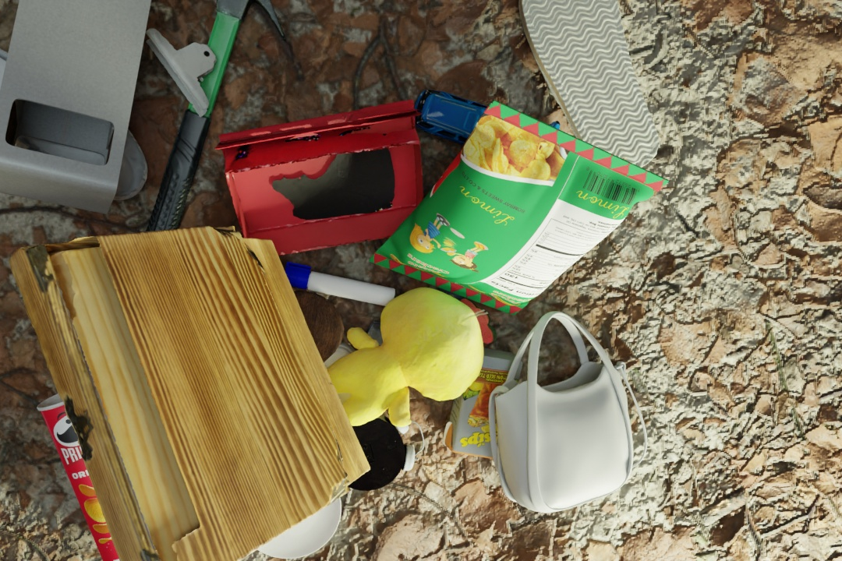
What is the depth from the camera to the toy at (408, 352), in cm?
80.8
